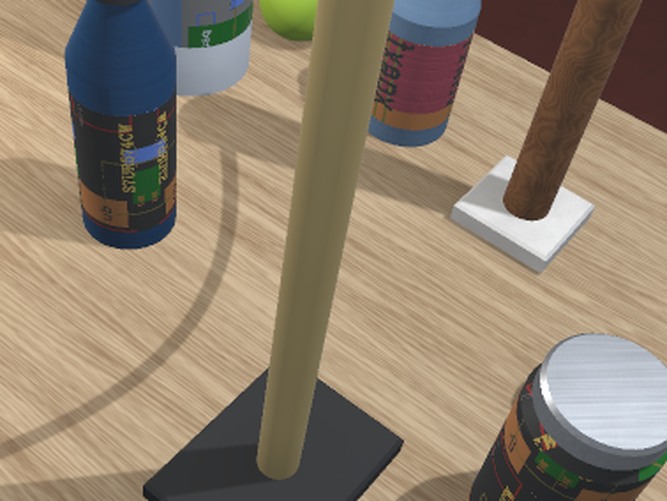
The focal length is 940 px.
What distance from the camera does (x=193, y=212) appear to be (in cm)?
57.7

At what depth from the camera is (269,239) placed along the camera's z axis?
0.571 meters

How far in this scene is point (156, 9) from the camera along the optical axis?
602mm

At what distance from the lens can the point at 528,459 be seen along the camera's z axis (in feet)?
1.271

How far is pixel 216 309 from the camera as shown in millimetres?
529

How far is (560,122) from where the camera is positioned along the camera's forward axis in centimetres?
53.2

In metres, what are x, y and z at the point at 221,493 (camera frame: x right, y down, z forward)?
(-0.053, 0.115, 0.437)

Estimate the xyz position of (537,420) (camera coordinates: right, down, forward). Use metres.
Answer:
(0.083, 0.070, 0.382)

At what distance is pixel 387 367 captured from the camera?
518mm

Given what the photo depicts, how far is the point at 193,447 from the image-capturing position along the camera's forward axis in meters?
0.452

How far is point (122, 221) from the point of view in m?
0.532
